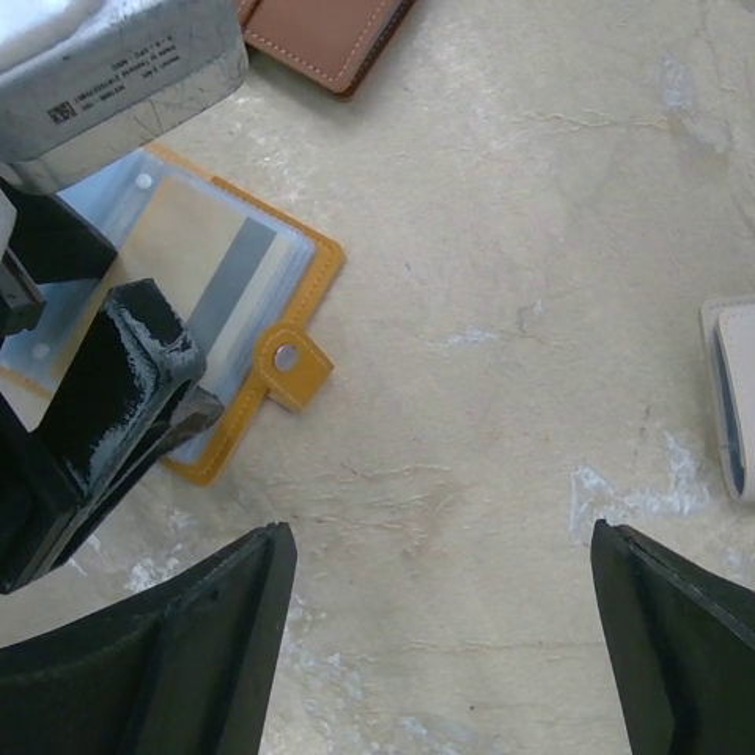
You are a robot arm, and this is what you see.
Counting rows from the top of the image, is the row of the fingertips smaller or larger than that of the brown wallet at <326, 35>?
Larger.
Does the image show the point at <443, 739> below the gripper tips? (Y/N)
Y.
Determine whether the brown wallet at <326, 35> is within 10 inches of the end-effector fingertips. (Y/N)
Y.
